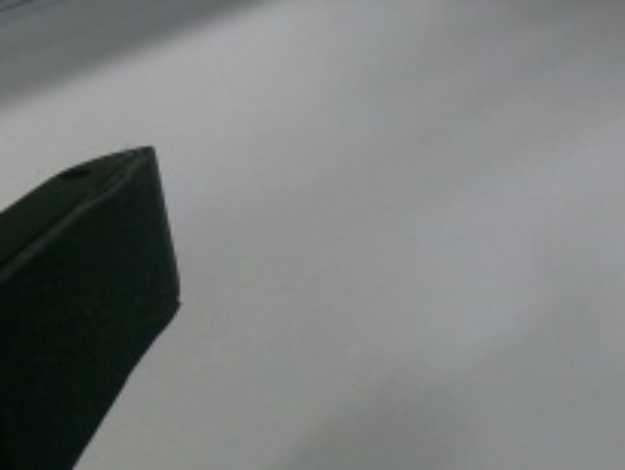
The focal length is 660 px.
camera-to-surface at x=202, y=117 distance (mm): 201
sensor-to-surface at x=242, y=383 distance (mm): 152
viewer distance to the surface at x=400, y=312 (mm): 158
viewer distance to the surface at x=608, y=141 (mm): 187
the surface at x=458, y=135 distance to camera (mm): 191
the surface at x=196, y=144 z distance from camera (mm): 194
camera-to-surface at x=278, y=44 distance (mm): 219
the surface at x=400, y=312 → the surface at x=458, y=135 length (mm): 62
